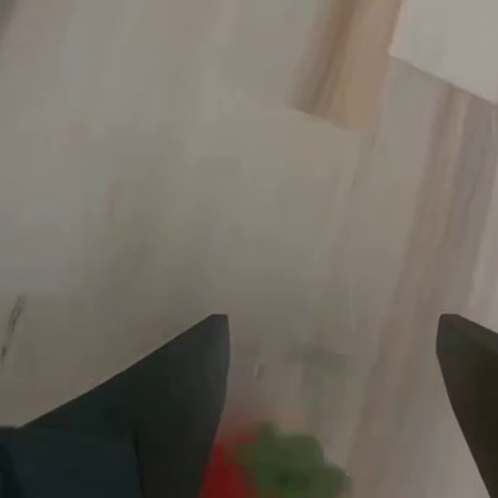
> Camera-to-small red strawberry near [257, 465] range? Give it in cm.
about 11.9 cm
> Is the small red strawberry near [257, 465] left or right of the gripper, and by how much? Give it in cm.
left 2.1 cm
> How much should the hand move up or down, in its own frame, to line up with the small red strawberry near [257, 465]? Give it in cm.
down 4.0 cm
